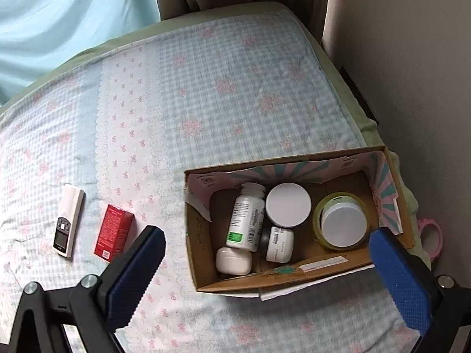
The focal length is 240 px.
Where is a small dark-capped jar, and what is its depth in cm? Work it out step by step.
Pixel: (277, 243)
Opposite edges: (260, 239), (293, 247)
Apparent size = √((293 - 260)² + (247 - 239)²) = 34 px
Actual size ≈ 5.0 cm
Depth = focal length × actual size / apparent size = 240 × 5.0 / 34 = 35.3 cm
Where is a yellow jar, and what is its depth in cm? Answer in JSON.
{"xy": [342, 221], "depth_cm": 33.4}
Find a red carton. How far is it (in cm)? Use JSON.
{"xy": [115, 233], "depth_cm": 36.1}
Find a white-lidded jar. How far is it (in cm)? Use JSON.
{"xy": [289, 205], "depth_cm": 36.6}
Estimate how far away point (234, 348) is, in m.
0.317
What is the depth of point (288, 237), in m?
0.350
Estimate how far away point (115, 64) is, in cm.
54.7
